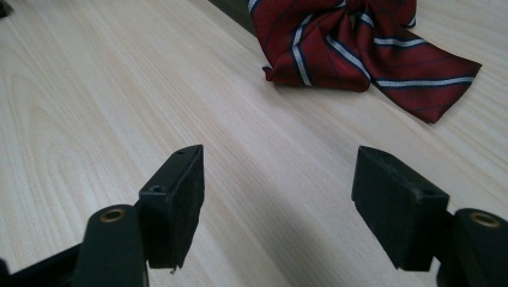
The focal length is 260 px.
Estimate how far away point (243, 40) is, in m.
0.200
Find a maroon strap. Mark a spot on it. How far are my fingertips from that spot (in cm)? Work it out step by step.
Where the fingertips would meet: pixel (274, 158), depth ≈ 11.2 cm
Maroon strap: pixel (325, 52), depth ≈ 15.8 cm
Forward = object depth - fingertip depth = 15.8 - 11.2 = 4.6 cm
Right of the fingertips ≈ 3.5 cm
Down from the fingertips ≈ -6.2 cm
Distance = √(forward² + right² + down²) = √(4.6² + 3.5² + (-6.2)²) = 8.5 cm
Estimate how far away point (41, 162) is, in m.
0.165
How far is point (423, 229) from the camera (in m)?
0.067
